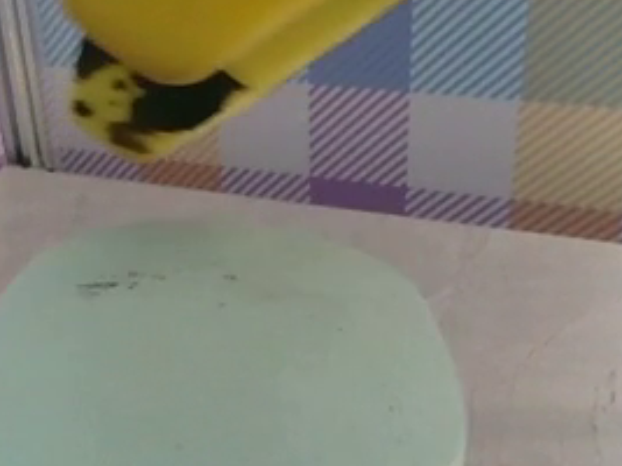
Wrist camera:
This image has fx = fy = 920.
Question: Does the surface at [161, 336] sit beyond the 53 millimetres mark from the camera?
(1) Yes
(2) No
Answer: 1

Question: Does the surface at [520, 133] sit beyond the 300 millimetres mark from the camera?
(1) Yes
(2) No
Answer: 1

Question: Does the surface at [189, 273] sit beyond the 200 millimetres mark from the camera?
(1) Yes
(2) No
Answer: 2

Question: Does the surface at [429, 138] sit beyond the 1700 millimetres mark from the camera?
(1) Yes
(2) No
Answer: 2

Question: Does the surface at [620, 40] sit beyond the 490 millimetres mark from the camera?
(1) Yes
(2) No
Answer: 1

